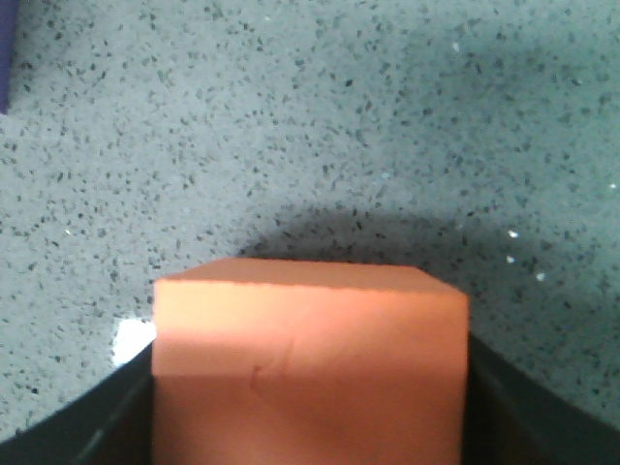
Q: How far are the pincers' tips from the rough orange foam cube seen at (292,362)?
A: Estimated at 34 mm.
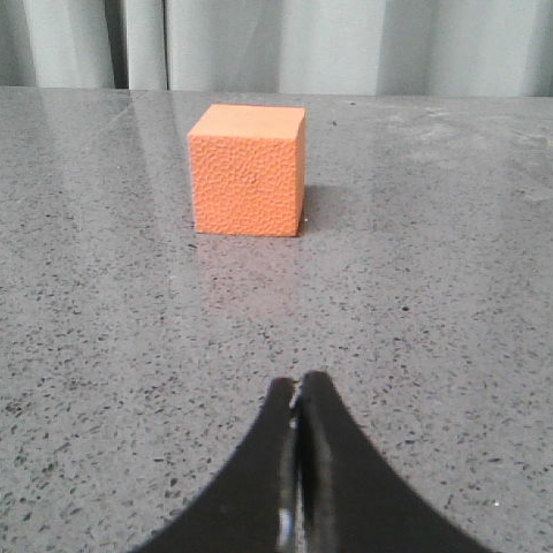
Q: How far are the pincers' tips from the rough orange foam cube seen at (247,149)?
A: Estimated at 215 mm.
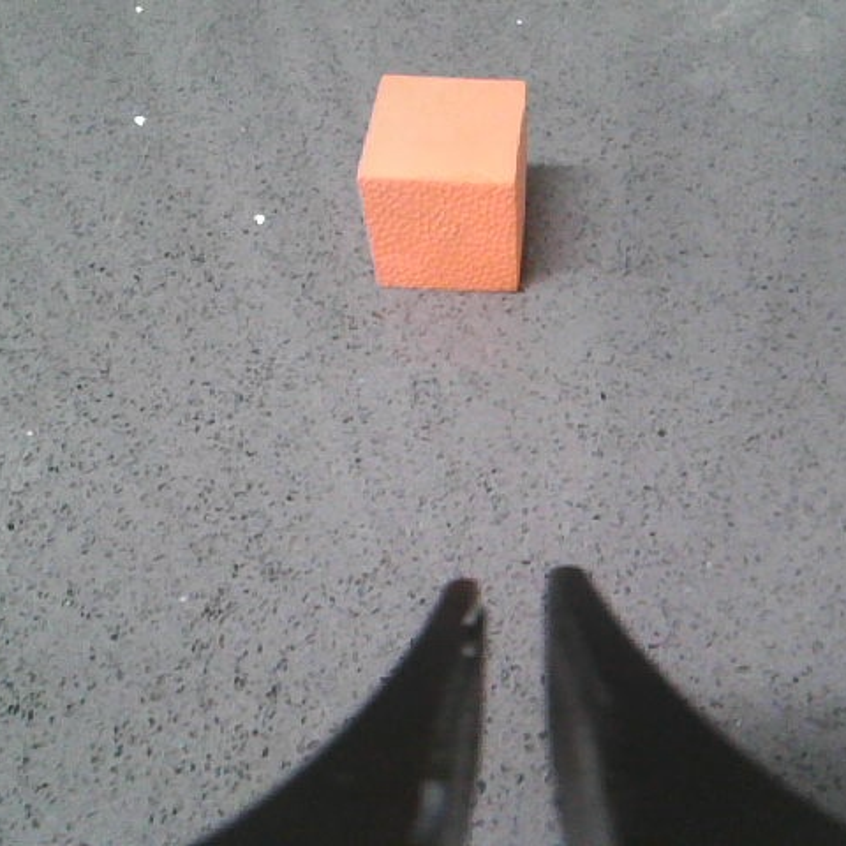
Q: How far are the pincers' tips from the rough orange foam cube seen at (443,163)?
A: Estimated at 242 mm.
